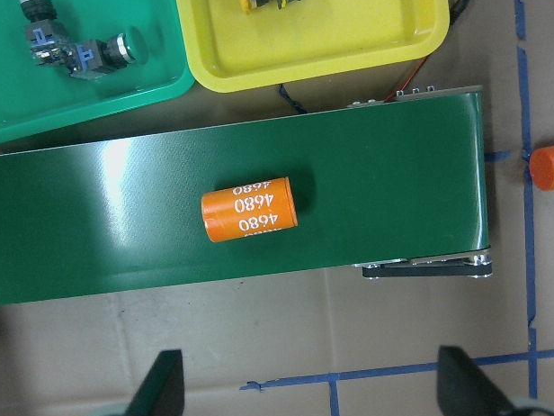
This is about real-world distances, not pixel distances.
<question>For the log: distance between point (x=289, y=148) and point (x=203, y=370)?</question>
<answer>About 29.7 centimetres.</answer>
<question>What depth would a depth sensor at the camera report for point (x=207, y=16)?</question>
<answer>About 43.6 centimetres.</answer>
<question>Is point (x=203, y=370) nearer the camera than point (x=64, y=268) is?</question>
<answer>No.</answer>
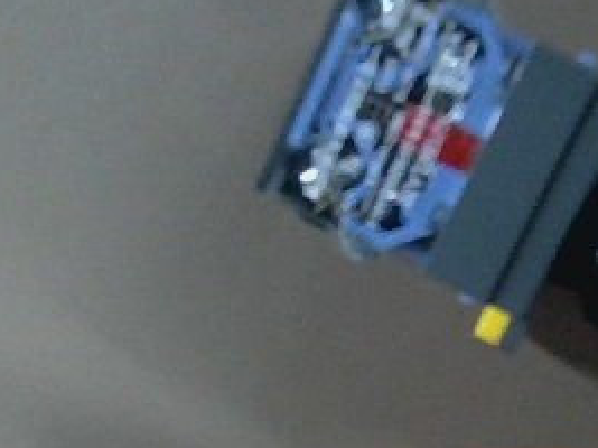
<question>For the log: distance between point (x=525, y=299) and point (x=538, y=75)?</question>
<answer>About 2.8 centimetres.</answer>
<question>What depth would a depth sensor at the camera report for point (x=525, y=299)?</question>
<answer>About 13.2 centimetres.</answer>
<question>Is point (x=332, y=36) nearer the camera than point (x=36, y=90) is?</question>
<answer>Yes.</answer>
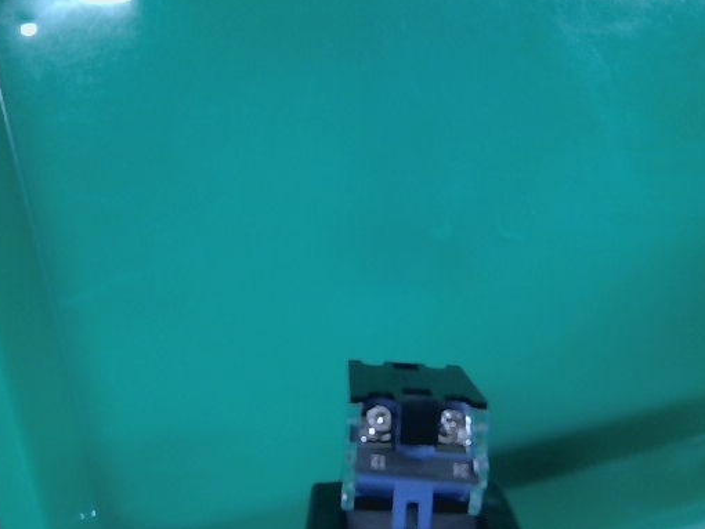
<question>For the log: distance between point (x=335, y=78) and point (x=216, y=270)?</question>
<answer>About 8.0 centimetres.</answer>
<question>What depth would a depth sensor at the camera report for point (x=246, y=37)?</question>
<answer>About 22.3 centimetres.</answer>
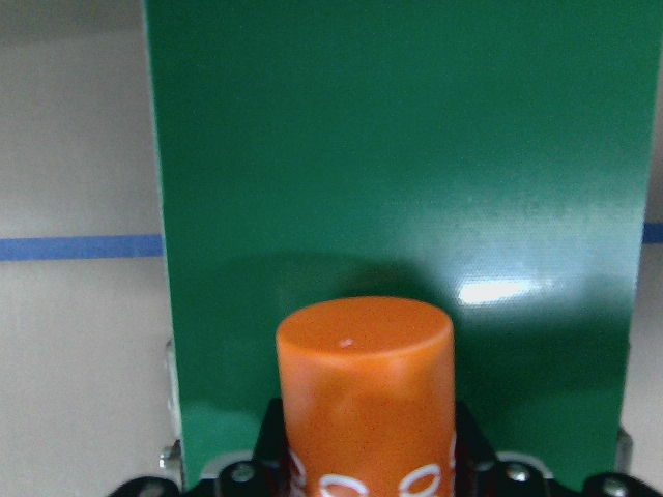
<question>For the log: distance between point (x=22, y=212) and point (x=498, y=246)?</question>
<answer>About 19.9 centimetres.</answer>
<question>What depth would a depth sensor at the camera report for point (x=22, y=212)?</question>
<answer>About 21.0 centimetres.</answer>
